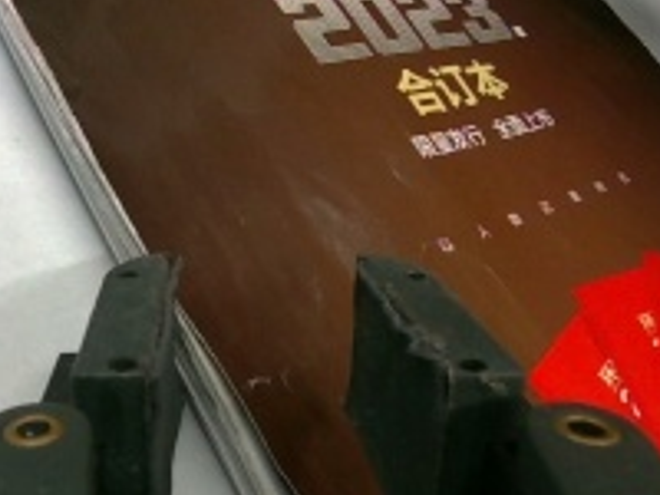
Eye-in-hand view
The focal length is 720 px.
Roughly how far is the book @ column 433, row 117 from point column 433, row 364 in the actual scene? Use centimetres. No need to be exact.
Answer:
Straight line: 11 cm.
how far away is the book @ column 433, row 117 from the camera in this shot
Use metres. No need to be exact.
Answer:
The book @ column 433, row 117 sits about 0.18 m away.
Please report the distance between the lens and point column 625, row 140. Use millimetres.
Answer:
Its depth is about 222 mm.
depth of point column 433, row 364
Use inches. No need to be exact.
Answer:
Around 3 in.
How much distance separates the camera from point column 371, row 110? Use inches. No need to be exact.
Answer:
Maybe 7 in.
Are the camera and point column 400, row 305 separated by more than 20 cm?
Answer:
no
